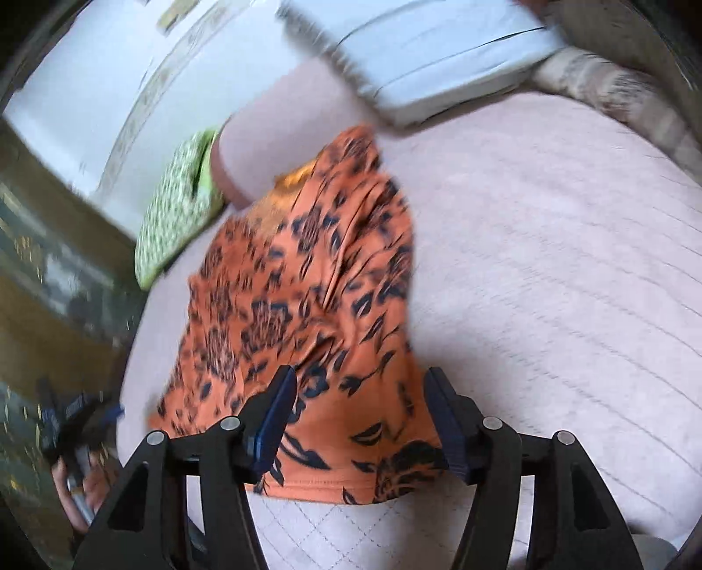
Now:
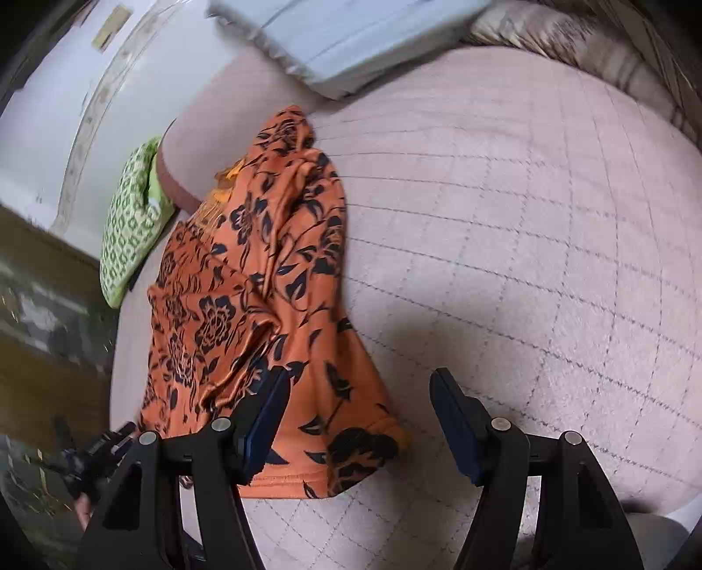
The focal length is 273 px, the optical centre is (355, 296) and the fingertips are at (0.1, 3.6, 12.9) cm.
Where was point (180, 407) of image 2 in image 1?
[212, 400]
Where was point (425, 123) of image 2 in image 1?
[492, 167]
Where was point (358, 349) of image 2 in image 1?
[418, 371]
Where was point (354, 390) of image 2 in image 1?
[416, 408]
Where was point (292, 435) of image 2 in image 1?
[340, 443]
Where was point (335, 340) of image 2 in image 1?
[406, 363]
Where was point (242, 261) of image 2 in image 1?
[303, 270]
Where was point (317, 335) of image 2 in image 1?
[391, 356]
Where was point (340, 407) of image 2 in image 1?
[406, 423]
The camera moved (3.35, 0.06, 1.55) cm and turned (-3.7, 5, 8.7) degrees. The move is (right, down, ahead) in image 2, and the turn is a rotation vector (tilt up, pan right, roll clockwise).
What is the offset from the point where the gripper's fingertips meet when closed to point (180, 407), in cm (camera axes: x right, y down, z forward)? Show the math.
Same point in image 1: (212, 400)
Lens distortion: too large to triangulate
Depth ~ 26.0 cm
Right of the camera ~ -21.1 cm
Down from the camera ~ 13.3 cm
From the fingertips = (right, down, depth) - fingertips = (-21.1, 13.3, 26.0) - (0.1, 3.6, 12.9) = (-21.2, 9.7, 13.1) cm
Would closing now pinch that exact spot? no
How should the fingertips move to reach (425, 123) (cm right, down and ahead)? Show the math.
Same point in image 1: (492, 167)
Lens distortion: too large to triangulate
Depth ~ 24.2 cm
Right of the camera ~ 7.5 cm
Down from the camera ~ -18.5 cm
From the fingertips = (right, down, depth) - fingertips = (7.5, -18.5, 24.2) - (0.1, 3.6, 12.9) = (7.4, -22.1, 11.3) cm
Would closing now pinch that exact spot? no
